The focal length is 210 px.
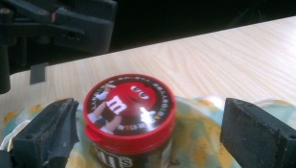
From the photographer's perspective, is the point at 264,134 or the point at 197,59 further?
the point at 197,59

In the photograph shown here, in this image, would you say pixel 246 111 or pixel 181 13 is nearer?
pixel 246 111

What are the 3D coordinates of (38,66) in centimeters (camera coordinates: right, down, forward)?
(-16.6, -2.6, 30.4)

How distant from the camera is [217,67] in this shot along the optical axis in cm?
30.5

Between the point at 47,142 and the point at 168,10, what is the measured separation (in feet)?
3.628

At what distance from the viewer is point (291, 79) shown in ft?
0.937

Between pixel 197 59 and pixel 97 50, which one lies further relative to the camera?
pixel 197 59

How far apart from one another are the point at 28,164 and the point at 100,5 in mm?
174

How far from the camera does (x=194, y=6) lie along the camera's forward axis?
1157 millimetres

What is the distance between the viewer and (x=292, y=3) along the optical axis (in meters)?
1.160

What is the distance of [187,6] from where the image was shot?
1132 millimetres

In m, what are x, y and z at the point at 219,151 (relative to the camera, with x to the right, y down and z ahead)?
(0.053, 0.050, 0.156)

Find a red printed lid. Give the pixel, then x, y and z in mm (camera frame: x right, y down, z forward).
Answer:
[131, 128], at (-10, 27, 125)

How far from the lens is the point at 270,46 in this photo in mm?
351

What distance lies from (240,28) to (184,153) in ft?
1.017

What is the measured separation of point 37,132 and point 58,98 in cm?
20.3

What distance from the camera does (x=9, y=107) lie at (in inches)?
9.45

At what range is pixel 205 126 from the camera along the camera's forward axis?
0.159 m
